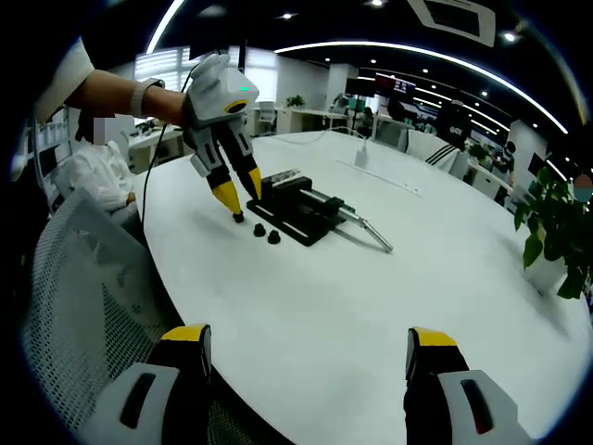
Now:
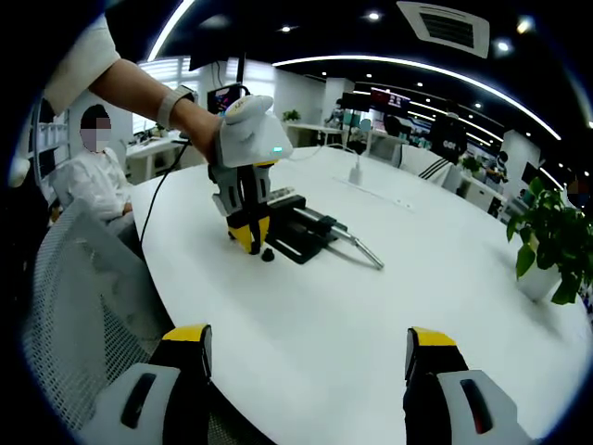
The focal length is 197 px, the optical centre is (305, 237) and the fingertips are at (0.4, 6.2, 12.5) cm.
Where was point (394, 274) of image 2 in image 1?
[402, 259]
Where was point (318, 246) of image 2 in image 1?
[325, 228]
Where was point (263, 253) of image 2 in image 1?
[269, 235]
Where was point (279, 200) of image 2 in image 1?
[285, 182]
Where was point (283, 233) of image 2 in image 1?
[289, 215]
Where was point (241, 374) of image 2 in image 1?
[246, 362]
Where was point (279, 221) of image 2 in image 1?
[285, 202]
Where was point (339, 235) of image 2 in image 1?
[347, 217]
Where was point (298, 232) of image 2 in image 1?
[305, 213]
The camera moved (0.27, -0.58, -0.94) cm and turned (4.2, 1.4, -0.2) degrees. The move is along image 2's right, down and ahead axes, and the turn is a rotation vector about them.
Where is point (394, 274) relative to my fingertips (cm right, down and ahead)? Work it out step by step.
In image 1: (402, 259)
Lens distortion: small
Without the rotation = (402, 259) rotated by (-4.2, -1.4, 0.2) degrees = (397, 274)
Shift in x = 397 - 394 = 3 px, too small to triangulate
Depth by eye ≈ 27.8 cm
Right of the camera ≈ 13.7 cm
Down from the camera ≈ 5.8 cm
From the fingertips = (right, down, depth) - fingertips = (13.7, 5.8, 27.8) - (0.4, 6.2, 12.5) = (13.3, -0.4, 15.3) cm
If I closed now, would that point be between the fingertips? no
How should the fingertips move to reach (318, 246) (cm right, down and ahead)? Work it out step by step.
In image 1: (325, 228)
Lens distortion: small
Without the rotation = (325, 228) rotated by (-4.2, -1.4, 0.2) degrees = (320, 243)
Shift in y = 243 - 246 = -3 px, too small to triangulate
Depth by eye ≈ 30.1 cm
Right of the camera = (x - centre x) × depth / focal length = (318 - 305) × 30.1 / 197 = 2.0 cm
Down from the camera = (y - centre y) × depth / focal length = (246 - 237) × 30.1 / 197 = 1.4 cm
From the fingertips = (right, down, depth) - fingertips = (2.0, 1.4, 30.1) - (0.4, 6.2, 12.5) = (1.6, -4.8, 17.6) cm
If I closed now, would that point be between the fingertips? no
